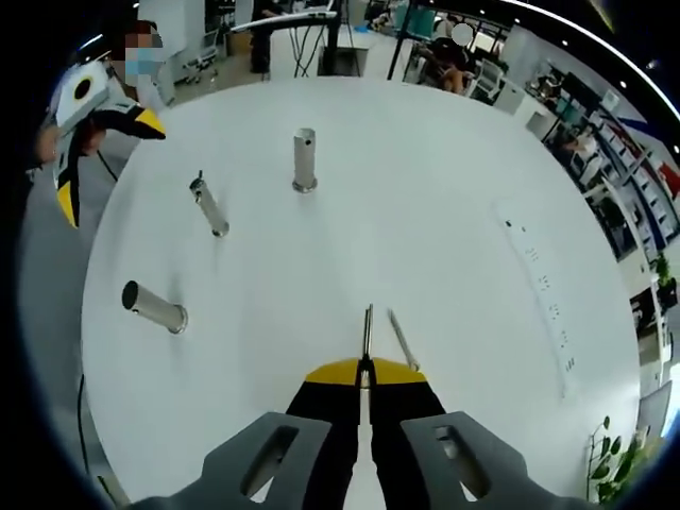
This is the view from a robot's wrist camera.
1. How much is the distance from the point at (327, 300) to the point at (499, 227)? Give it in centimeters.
23.7
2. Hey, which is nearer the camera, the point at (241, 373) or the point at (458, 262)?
point at (241, 373)
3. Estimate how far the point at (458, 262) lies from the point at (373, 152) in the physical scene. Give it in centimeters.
17.6
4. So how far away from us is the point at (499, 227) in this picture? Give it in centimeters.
25.1
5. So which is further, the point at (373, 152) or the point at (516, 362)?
point at (373, 152)
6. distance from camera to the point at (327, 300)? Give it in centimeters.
17.7
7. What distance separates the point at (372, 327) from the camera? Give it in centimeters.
17.2
